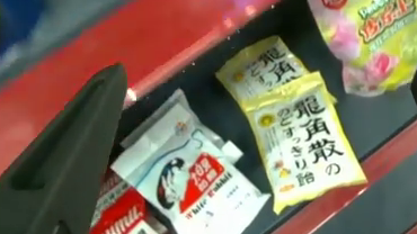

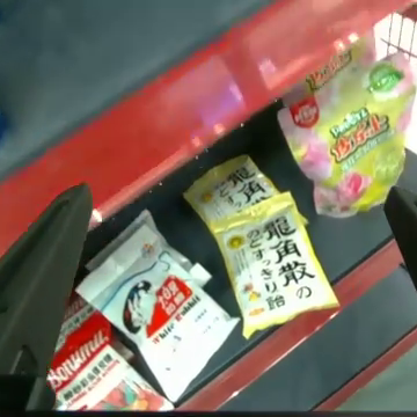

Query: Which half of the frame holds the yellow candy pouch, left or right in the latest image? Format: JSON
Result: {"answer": "right"}
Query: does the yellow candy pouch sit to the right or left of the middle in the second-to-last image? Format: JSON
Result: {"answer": "right"}
